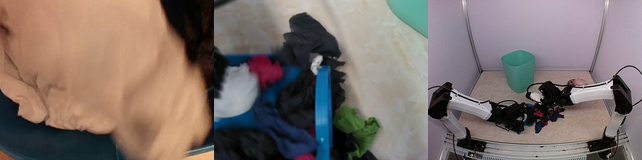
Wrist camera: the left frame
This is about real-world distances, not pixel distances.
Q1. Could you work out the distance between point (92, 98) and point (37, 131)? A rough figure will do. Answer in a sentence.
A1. It's about 3 cm.

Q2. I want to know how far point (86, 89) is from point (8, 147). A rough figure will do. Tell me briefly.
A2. approx 3 cm

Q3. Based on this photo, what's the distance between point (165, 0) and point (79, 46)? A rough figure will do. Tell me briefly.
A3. About 4 cm, straight-line.

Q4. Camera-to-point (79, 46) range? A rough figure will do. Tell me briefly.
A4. 6 cm or so.

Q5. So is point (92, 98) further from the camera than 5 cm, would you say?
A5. Yes.

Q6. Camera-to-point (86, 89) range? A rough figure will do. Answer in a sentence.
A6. Point (86, 89) sits about 6 cm away.

